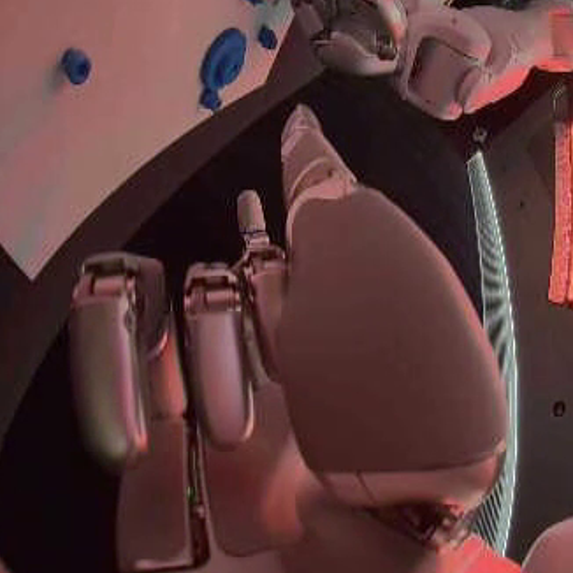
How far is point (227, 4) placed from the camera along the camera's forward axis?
151mm

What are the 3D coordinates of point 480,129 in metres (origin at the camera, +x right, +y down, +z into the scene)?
(1.829, -1.145, 1.539)

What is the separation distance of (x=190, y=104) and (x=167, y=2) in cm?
12.0

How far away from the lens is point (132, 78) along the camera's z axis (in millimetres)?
130

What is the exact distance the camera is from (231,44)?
0.186 metres

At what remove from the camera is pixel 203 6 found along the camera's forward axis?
132 mm

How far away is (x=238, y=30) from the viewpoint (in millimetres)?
184

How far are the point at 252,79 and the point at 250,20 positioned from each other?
4.53 inches

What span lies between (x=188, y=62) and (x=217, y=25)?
39 mm

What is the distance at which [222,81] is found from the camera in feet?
0.696

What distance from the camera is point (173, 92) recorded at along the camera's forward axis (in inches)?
7.23

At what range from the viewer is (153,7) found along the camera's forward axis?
9.9 cm

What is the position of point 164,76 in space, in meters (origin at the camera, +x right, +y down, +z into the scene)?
(-0.112, -0.139, 0.158)
